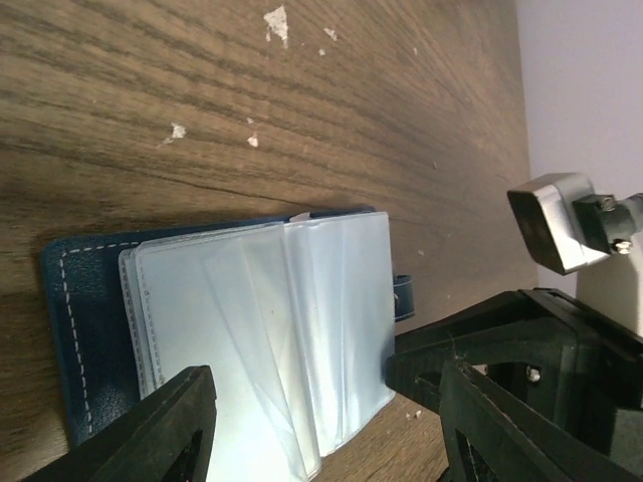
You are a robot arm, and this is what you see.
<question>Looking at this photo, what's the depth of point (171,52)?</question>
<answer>It's 12.6cm away.</answer>
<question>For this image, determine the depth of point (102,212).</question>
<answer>The depth is 10.6cm.</answer>
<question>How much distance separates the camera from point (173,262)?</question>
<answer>Its depth is about 11.1cm.</answer>
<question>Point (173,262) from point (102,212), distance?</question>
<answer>Looks like 2.3cm.</answer>
